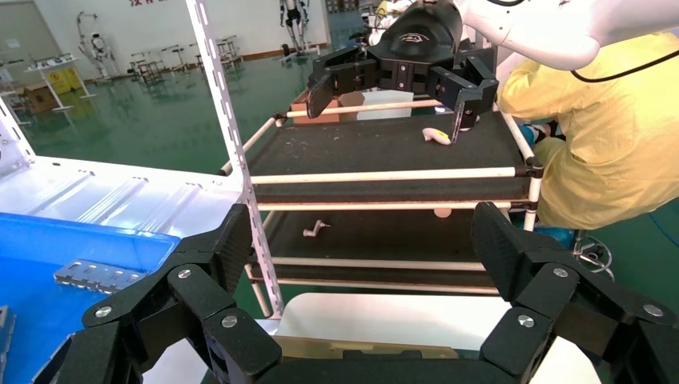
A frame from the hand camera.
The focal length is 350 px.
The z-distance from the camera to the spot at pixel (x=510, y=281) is 12.5cm.
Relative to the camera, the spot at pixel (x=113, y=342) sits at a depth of 8.1cm.
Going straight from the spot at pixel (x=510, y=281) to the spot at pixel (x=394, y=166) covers 111.3cm.
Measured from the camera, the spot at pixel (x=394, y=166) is 122.2cm away.
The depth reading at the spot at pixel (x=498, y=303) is 71.7cm.
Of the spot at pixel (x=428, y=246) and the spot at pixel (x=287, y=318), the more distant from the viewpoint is the spot at pixel (x=428, y=246).
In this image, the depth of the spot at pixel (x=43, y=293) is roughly 44.7cm.
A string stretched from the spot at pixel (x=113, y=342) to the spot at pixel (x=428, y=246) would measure 142.5cm.
